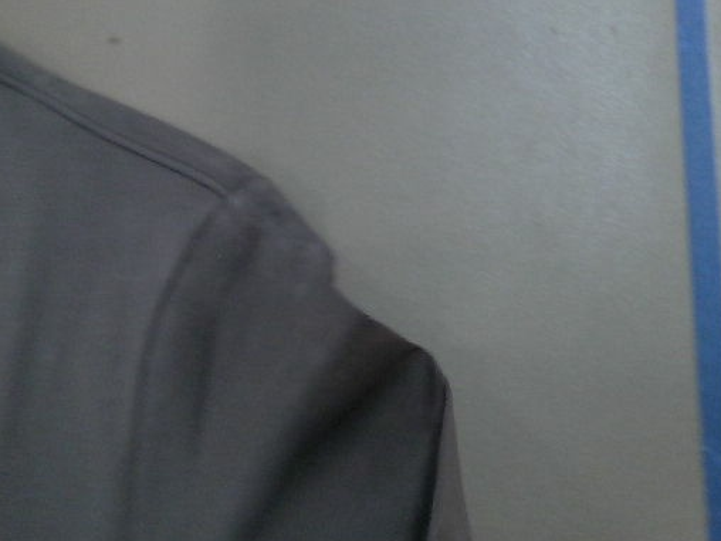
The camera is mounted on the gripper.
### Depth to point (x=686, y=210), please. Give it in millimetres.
213

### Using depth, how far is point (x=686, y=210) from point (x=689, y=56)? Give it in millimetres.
57

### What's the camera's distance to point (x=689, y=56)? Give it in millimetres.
224

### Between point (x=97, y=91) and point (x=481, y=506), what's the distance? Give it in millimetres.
206

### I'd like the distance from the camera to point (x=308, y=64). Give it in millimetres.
245

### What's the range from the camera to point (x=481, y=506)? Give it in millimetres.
204

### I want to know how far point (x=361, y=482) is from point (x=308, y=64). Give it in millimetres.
150

